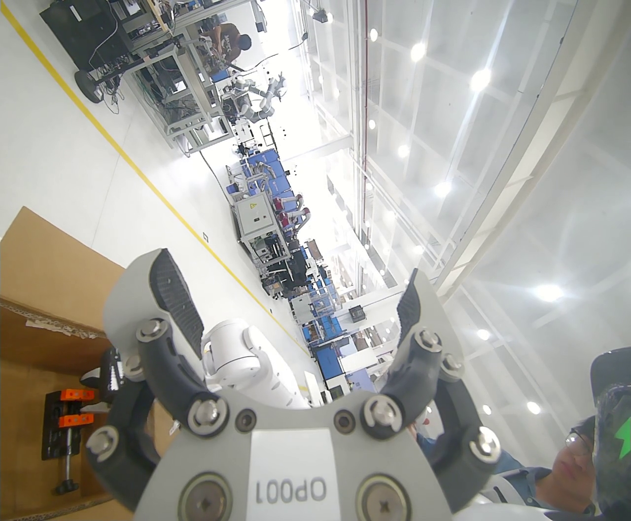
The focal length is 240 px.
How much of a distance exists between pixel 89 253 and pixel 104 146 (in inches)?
73.96

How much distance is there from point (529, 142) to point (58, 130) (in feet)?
14.32

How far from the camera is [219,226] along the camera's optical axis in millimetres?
3855

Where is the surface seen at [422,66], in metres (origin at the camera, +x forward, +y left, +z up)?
(4.434, -2.439, 3.775)

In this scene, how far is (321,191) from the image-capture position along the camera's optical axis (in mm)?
8127

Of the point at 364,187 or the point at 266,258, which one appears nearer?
the point at 266,258

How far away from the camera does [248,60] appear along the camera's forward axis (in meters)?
5.57

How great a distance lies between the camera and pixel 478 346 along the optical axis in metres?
5.47

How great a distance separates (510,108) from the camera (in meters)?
2.99

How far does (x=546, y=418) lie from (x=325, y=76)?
10.30 metres

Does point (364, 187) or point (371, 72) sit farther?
point (364, 187)

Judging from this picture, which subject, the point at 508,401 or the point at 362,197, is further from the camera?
the point at 362,197

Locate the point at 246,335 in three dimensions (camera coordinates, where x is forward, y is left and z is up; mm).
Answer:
(437, 100, -145)

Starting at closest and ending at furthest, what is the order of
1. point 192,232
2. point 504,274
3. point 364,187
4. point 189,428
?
point 189,428 → point 192,232 → point 504,274 → point 364,187

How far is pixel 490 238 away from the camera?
4.28 metres

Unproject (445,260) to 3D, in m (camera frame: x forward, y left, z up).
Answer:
(5.467, -3.442, -0.086)

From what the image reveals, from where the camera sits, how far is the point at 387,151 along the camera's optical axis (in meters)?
6.37

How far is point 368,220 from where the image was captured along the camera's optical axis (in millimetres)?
7926

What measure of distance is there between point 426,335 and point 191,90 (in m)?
3.37

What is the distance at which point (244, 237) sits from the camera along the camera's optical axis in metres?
4.48

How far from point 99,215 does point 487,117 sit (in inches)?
201.28

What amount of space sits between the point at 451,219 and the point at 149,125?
18.526 feet

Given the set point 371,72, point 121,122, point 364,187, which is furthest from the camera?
point 364,187
